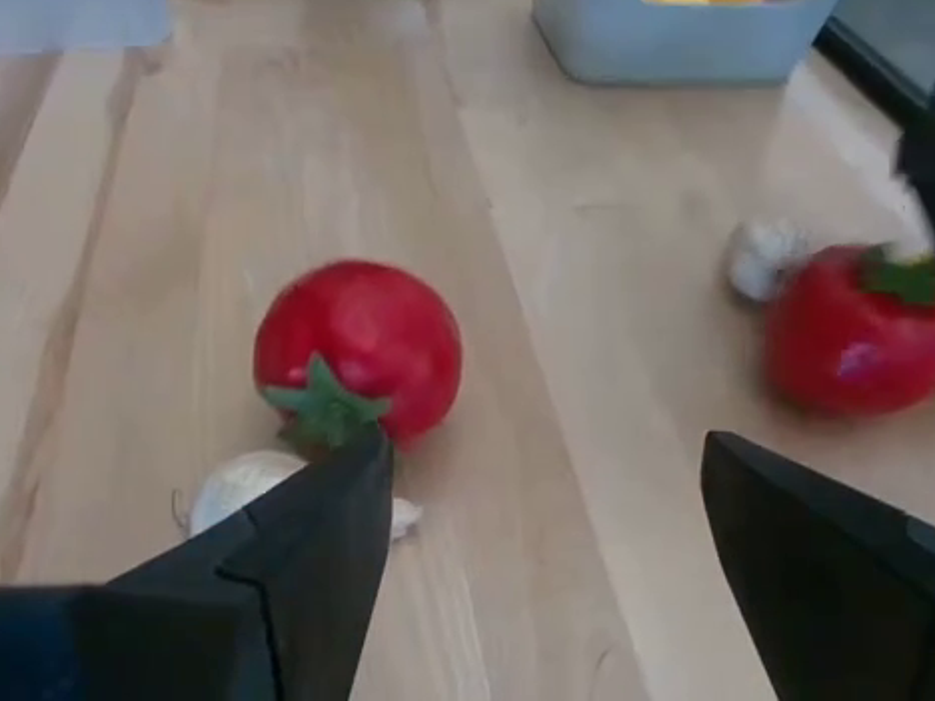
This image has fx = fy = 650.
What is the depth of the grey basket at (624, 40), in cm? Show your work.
Actual size ~ 18.2 cm
Edges: (544, 33), (816, 33)
Size in pixels = 816 - 544 = 272 px
Depth = focal length * actual size / size in pixels = 650 * 18.2 / 272 = 43.5 cm
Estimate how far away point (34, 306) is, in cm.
26.9
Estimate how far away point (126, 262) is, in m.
0.291
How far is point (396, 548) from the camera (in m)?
0.219
